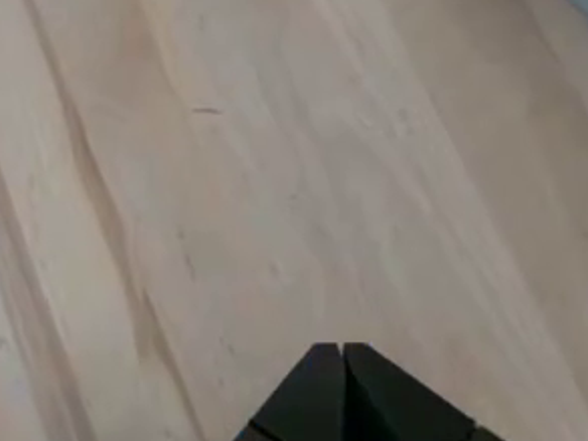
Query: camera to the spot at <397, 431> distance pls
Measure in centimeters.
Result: ~7.1 cm.
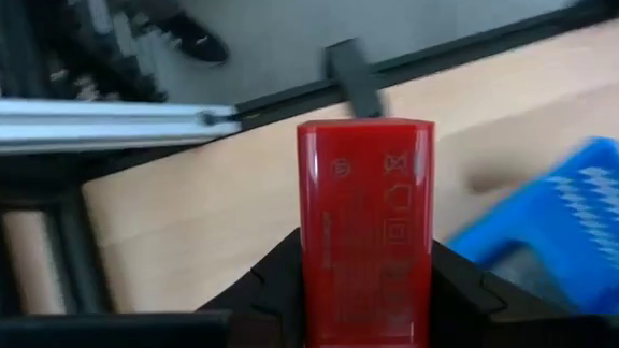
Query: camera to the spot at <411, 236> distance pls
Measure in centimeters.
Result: ~6.7 cm.
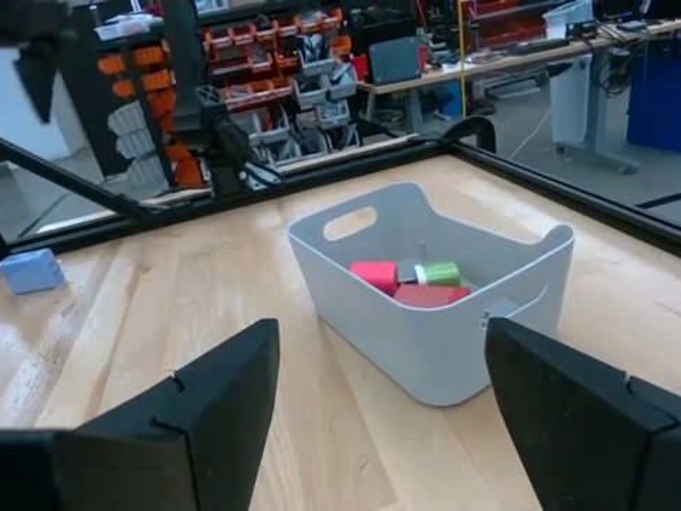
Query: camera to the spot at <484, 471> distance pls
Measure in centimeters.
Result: ~24.4 cm.
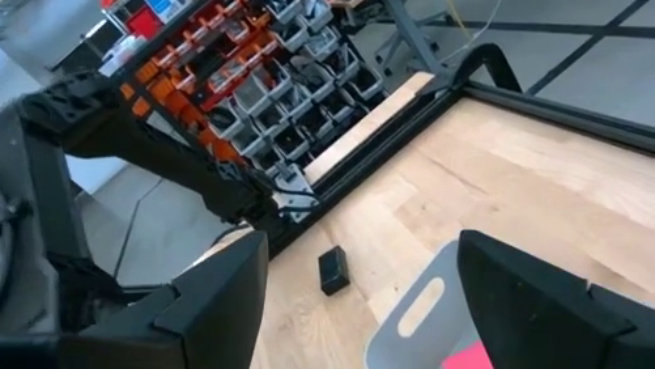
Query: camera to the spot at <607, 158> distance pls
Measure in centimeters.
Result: ~42.1 cm.
